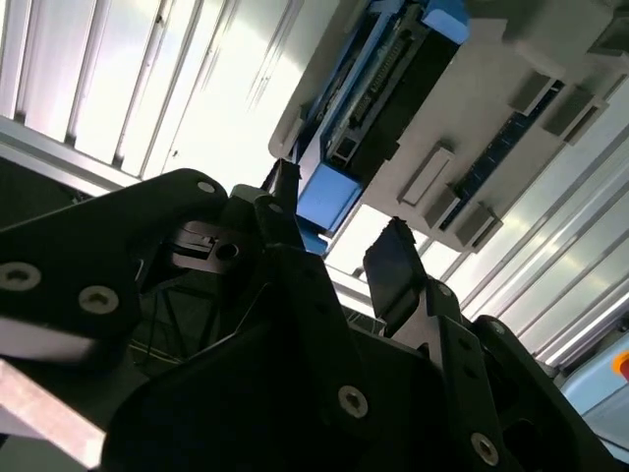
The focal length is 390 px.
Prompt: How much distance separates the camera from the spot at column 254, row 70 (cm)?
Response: About 29.3 centimeters.

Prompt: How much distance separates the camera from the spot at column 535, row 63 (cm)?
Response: About 16.0 centimeters.

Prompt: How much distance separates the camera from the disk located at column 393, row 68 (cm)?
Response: About 14.8 centimeters.

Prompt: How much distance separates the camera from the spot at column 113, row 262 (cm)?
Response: About 7.0 centimeters.

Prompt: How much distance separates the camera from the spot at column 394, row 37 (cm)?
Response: About 14.5 centimeters.

